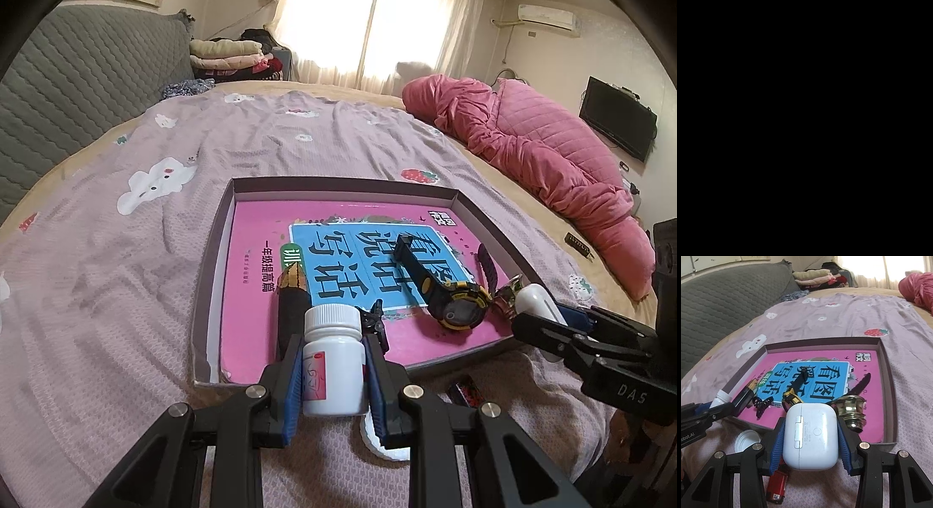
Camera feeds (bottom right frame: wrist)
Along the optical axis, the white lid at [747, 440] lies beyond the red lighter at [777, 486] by 6.1 cm.
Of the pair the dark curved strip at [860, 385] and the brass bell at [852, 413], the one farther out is the dark curved strip.
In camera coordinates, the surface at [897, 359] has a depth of 22.3 cm.
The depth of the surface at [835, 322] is 42.9 cm.
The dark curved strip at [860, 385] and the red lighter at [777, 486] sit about 17.2 cm from each other.
